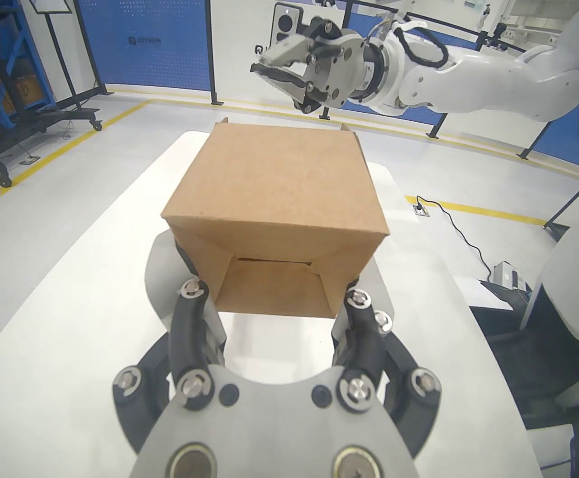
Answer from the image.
Find the depth of point (467, 94). Answer in cm. Digits only. 27.7
Where along the depth axis is point (43, 329), counting from the camera, in cm? Digits only. 21.4
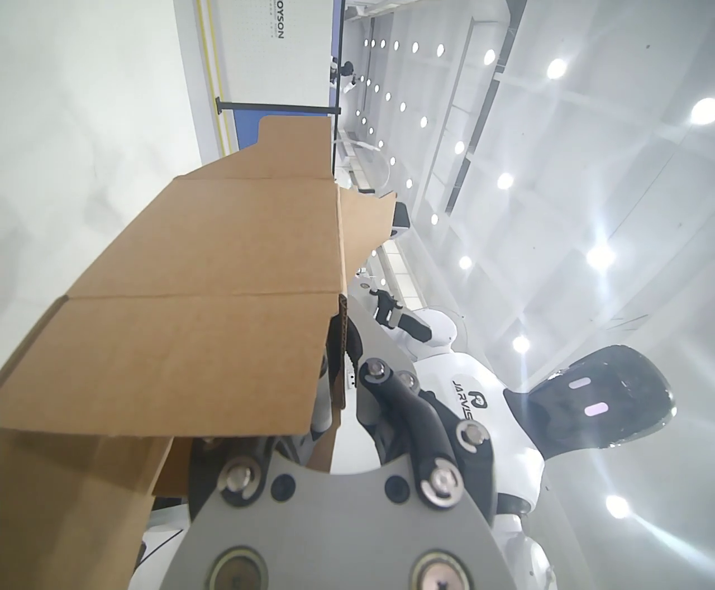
Find the depth of point (448, 34). Answer in cm. Digits only. 469.7
Where along the depth axis is point (311, 108), counting from the camera, in cm? Digits only. 253.5
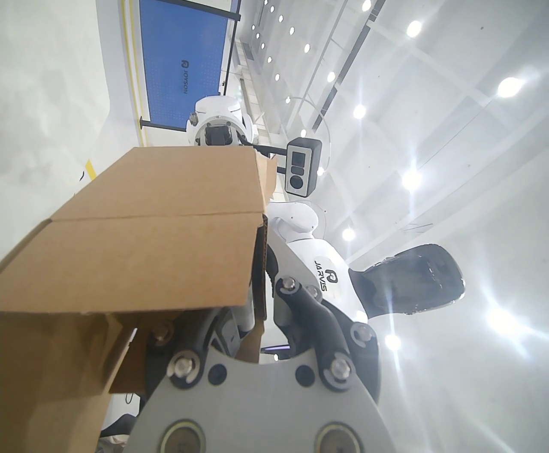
Find the depth of point (446, 161). Answer in cm. Digits only. 362.2
Where along the depth axis is point (411, 148), counting from the camera, in cm? Digits only. 398.7
